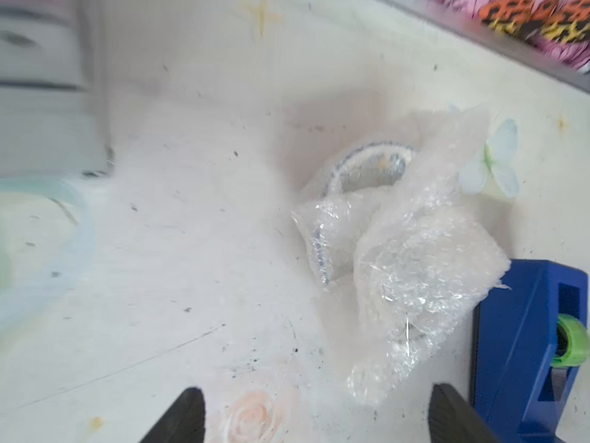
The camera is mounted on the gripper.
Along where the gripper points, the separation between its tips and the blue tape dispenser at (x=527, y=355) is 0.136 meters.
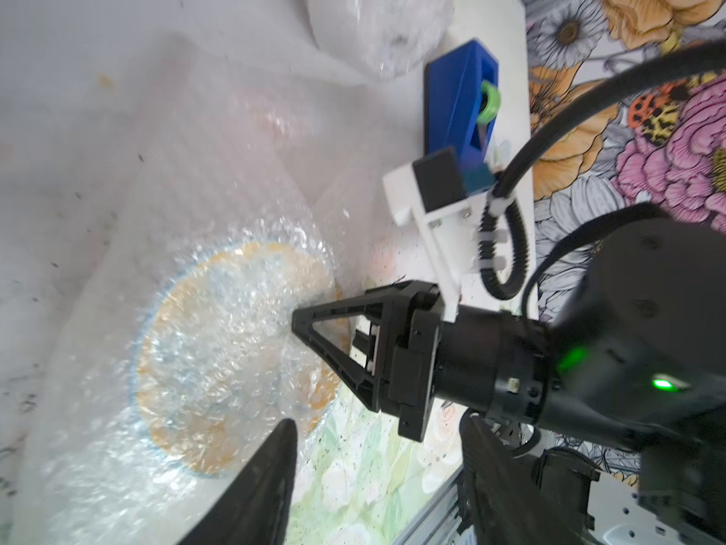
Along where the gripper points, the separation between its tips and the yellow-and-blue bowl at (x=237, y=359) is 0.081 meters.
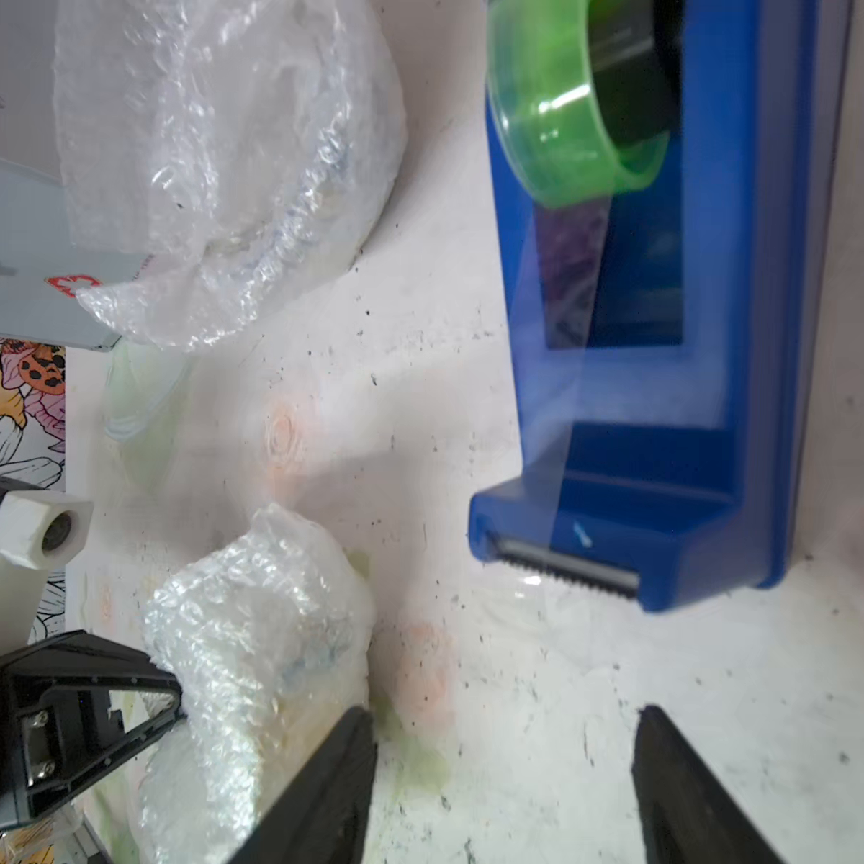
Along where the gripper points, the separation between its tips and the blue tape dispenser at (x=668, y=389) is 0.026 meters.
